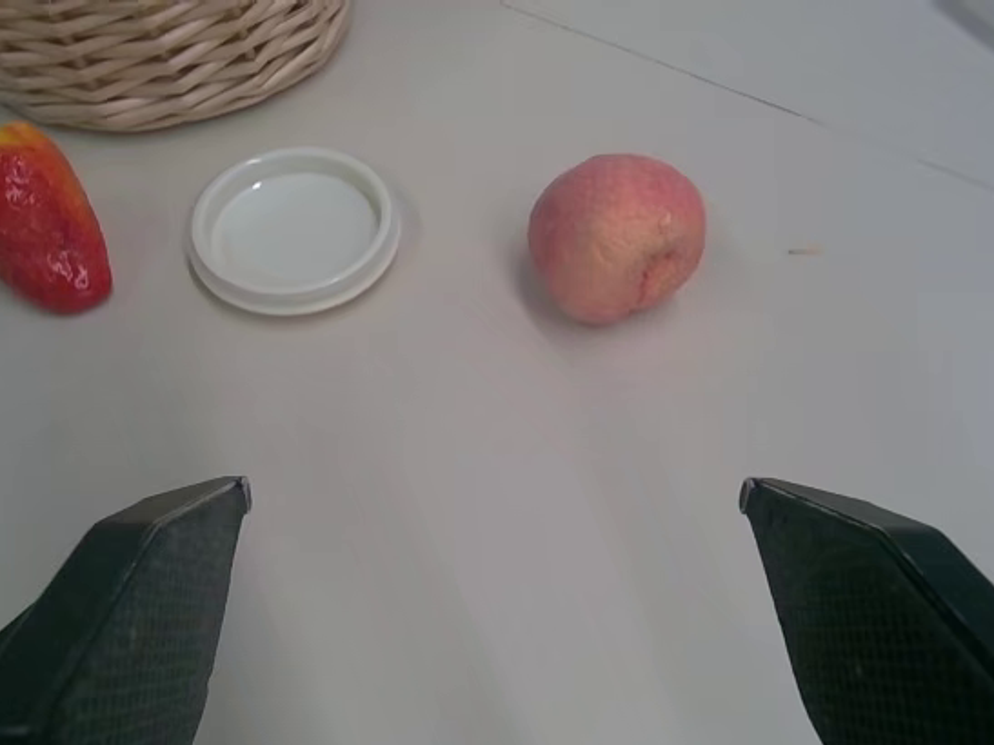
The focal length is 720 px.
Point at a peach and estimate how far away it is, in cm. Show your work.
Pixel: (616, 226)
Edge pixels: (539, 273), (698, 193)
Apparent span = sqrt((698 - 539)^2 + (273 - 193)^2) = 178 px
Physical span ≈ 6.0 cm
Distance = focal length * physical span / apparent span = 720 * 6.0 / 178 = 24.3 cm
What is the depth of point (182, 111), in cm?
32.0
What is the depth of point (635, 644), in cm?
21.3
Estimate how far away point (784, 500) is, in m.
0.09
